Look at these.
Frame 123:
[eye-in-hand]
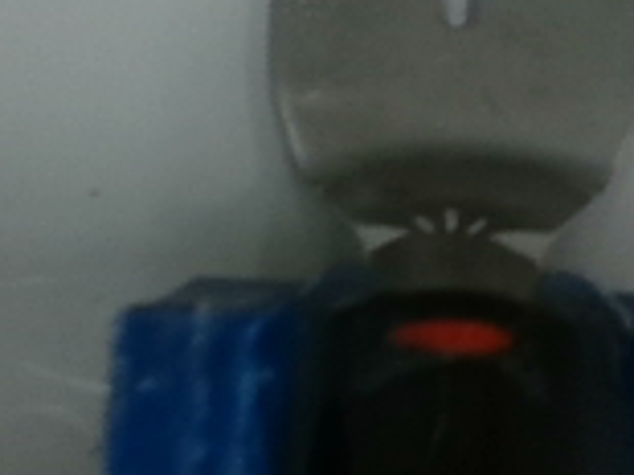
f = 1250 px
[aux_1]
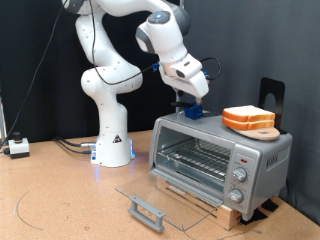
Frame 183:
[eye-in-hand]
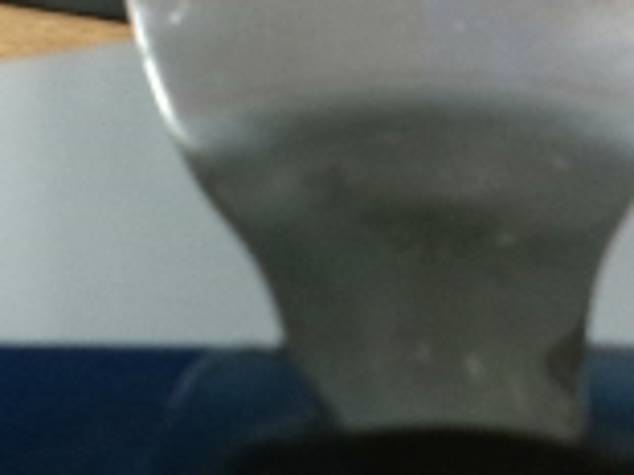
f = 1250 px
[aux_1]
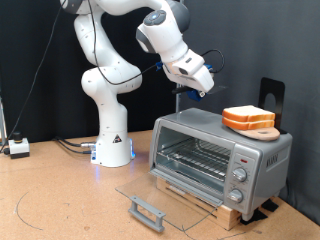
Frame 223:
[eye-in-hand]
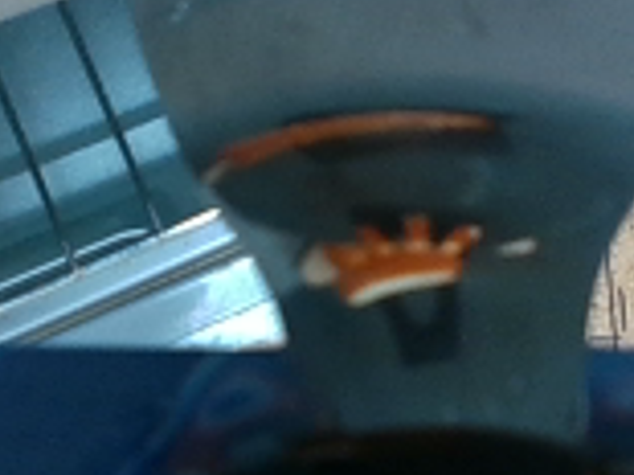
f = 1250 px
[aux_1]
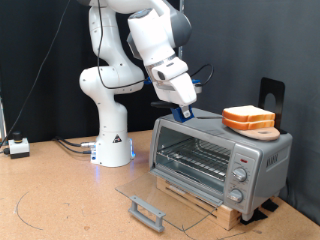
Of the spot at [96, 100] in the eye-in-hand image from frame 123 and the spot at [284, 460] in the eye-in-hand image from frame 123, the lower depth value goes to the spot at [284, 460] in the eye-in-hand image from frame 123.
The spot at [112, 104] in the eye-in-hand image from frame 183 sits 17.7 cm from the camera.
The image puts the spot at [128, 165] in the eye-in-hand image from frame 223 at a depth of 29.2 cm.
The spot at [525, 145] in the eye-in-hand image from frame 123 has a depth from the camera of 13.3 cm.
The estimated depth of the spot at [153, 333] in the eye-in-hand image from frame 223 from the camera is 30.8 cm.
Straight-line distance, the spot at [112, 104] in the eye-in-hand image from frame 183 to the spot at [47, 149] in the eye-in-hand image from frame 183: 1.1 cm.
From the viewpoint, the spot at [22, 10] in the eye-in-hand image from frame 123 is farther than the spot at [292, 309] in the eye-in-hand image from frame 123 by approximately 5.1 cm.
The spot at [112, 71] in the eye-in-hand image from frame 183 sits 17.9 cm from the camera.
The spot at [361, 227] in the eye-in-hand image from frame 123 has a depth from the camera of 12.8 cm.
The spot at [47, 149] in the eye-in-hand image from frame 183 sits 17.4 cm from the camera.
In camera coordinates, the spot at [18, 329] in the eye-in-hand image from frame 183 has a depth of 16.3 cm.
